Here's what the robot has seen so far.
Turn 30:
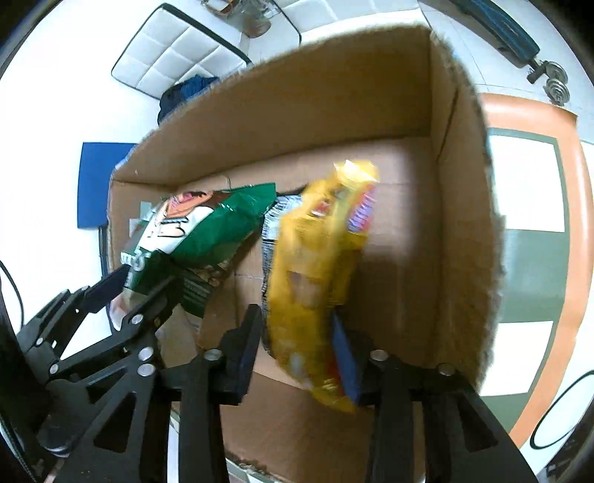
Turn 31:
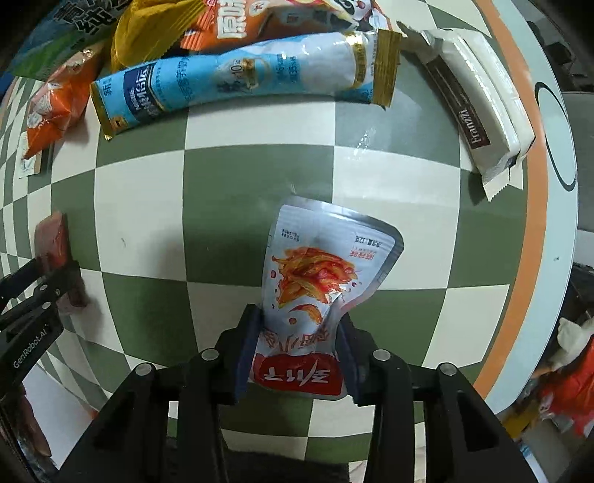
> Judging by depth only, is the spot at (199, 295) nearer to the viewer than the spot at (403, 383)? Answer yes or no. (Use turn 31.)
No
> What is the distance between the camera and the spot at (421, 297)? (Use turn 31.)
15.2 centimeters
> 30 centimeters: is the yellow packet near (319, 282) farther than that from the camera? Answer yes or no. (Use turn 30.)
No
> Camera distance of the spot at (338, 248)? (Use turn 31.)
10.3 centimeters
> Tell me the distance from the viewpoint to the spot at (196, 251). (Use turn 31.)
14.7 centimeters
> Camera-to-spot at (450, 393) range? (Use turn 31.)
5.3 centimeters
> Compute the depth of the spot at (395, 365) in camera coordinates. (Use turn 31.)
7.1 centimeters
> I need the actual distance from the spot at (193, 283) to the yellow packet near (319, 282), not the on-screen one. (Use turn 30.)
10.9 centimeters
